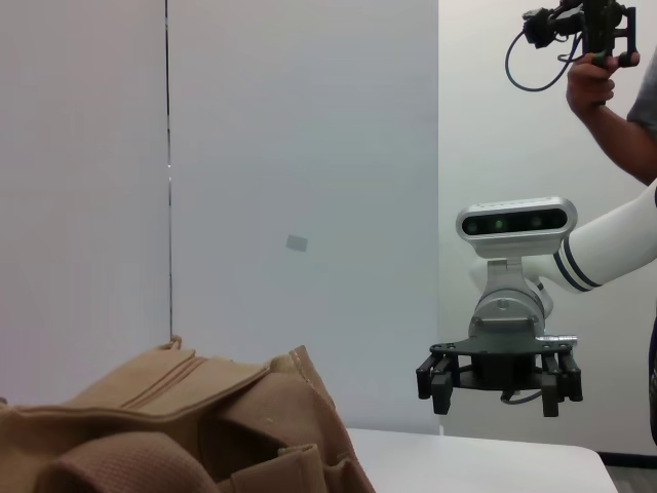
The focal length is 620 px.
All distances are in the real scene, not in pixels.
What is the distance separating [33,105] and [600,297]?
253.4 cm

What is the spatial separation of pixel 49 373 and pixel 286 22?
1.846 ft

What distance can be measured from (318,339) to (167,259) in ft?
0.844

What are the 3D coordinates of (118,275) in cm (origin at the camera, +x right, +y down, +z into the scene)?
(-27.7, 3.6, 85.9)

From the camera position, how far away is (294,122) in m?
0.903

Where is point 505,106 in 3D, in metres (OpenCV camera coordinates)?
(0.692, -0.539, 2.369)

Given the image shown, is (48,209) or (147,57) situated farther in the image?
(147,57)

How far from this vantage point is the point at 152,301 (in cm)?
92.1

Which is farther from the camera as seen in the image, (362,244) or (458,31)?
(458,31)

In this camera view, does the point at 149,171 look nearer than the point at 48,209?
No

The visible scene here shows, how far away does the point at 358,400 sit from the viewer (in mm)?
919

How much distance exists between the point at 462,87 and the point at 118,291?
1.875 metres

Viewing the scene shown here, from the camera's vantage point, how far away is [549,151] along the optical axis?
2357 millimetres

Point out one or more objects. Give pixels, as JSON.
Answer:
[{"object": "person", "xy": [588, 90]}]

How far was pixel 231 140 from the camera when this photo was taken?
92.0 cm

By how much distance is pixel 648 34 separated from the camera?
93.32 inches

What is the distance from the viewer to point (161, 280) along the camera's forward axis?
937mm

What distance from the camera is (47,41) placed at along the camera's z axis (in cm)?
73.5
